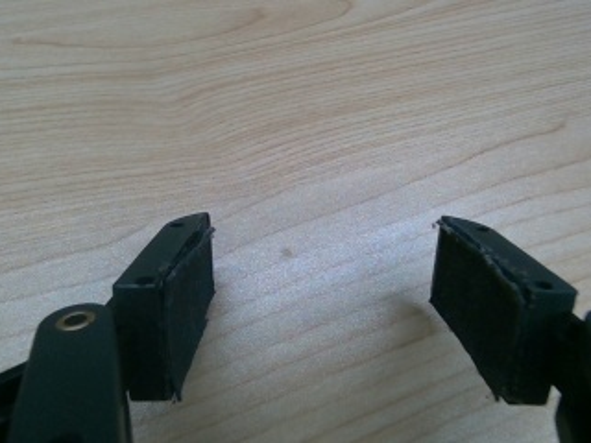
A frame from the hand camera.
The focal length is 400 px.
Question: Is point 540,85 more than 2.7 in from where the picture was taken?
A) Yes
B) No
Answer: A

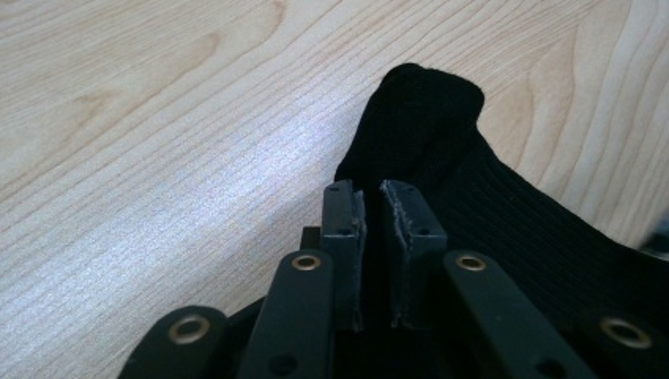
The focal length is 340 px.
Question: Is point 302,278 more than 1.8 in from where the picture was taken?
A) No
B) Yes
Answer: B

